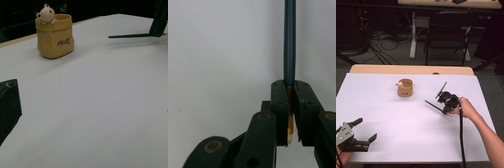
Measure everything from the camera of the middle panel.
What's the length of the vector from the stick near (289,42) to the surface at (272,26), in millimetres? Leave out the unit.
45
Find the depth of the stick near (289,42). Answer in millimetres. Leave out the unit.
78
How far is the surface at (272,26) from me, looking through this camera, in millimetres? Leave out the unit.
116
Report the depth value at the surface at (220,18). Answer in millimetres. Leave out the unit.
122
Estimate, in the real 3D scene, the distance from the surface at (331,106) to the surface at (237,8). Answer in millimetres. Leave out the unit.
107
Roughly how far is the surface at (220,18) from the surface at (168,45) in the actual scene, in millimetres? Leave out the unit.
47
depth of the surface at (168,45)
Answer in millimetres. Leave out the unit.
131
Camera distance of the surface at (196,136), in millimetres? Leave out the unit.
138
